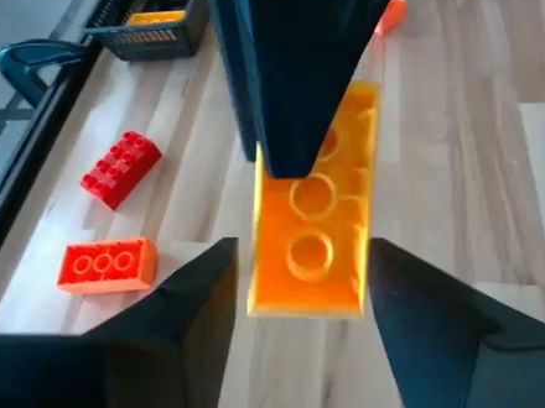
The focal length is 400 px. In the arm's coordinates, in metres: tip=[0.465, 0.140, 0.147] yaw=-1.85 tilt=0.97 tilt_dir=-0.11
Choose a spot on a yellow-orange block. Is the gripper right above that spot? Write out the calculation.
Yellow-orange block: pixel (311, 209)
Spot straight below the gripper: (308, 258)
Gap right in the picture ~ 0.004 m
Gap up in the picture ~ 0.005 m
Picture right, in the arm's axes = (cos(yaw), sin(yaw)) = (cos(-1.85), sin(-1.85)) = (-0.276, -0.961)
Picture up, in the arm's axes = (-sin(yaw), cos(yaw)) = (0.961, -0.276)
Move = gap right * picture right + gap up * picture up = 0.004 * (-0.276, -0.961) + 0.005 * (0.961, -0.276) = (0.004, -0.005) m
Target = tip + move = (0.465, 0.140) + (0.004, -0.005) = (0.469, 0.135) m
Distance to move = sqrt(0.004**2 + (-0.005)**2) = 0.006 m
Lined up (within 0.02 m)? 0.006 < 0.02, so yes
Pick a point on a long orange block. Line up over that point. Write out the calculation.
Long orange block: pixel (108, 266)
Spot straight below the gripper: (308, 258)
Gap right in the picture ~ -0.158 m
Gap up in the picture ~ 0.067 m
Picture right, in the arm's axes = (cos(yaw), sin(yaw)) = (cos(-1.85), sin(-1.85)) = (-0.276, -0.961)
Picture up, in the arm's axes = (-sin(yaw), cos(yaw)) = (0.961, -0.276)
Move = gap right * picture right + gap up * picture up = -0.158 * (-0.276, -0.961) + 0.067 * (0.961, -0.276) = (0.108, 0.133) m
Target = tip + move = (0.465, 0.140) + (0.108, 0.133) = (0.573, 0.273) m
Distance to move = sqrt(0.108**2 + 0.133**2) = 0.171 m
Lined up already (within 0.02 m)? 0.171 >= 0.02, so no
